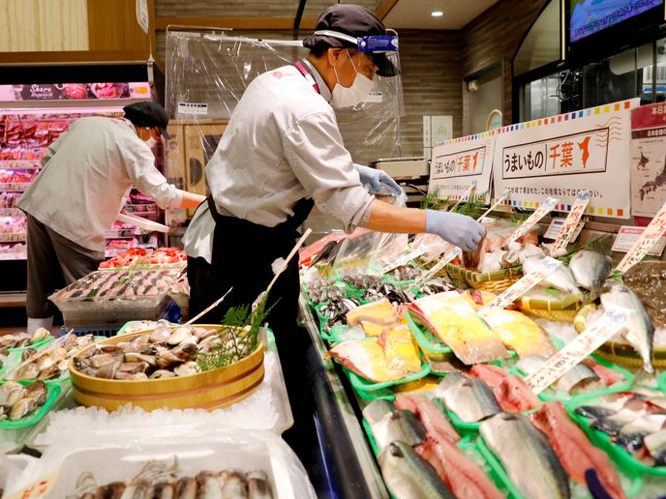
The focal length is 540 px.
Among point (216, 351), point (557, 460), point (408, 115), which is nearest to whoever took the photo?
point (557, 460)

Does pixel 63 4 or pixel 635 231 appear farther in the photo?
pixel 63 4

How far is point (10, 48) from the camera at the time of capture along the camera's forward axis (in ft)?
20.8

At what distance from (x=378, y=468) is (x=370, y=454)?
7cm

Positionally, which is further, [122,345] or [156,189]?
[156,189]

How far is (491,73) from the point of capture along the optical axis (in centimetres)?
936

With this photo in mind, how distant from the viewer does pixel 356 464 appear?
3.95 feet

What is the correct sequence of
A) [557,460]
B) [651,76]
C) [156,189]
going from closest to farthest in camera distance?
[557,460] < [156,189] < [651,76]

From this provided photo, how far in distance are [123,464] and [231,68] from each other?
19.1 ft

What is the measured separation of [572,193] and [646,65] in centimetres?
470

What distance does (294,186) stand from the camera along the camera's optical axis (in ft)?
8.15

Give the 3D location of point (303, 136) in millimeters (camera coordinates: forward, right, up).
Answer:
(2206, -120, 462)

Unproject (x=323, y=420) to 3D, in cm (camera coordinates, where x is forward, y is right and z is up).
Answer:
(167, -3, -53)

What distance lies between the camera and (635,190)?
1.96 m

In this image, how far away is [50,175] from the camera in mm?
4246

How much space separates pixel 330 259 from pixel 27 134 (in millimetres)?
4961

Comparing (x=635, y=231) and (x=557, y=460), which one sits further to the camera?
(x=635, y=231)

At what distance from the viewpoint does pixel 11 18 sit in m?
6.34

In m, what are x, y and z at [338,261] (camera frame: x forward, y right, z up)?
(3.28, 0.03, -0.07)

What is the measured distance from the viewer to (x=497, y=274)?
2.28 m

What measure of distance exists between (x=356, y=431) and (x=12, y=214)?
658 centimetres

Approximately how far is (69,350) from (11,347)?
0.31m

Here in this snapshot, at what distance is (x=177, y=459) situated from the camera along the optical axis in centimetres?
122
